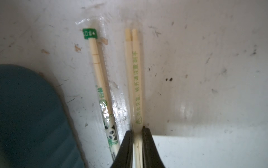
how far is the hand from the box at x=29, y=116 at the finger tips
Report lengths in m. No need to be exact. 0.09
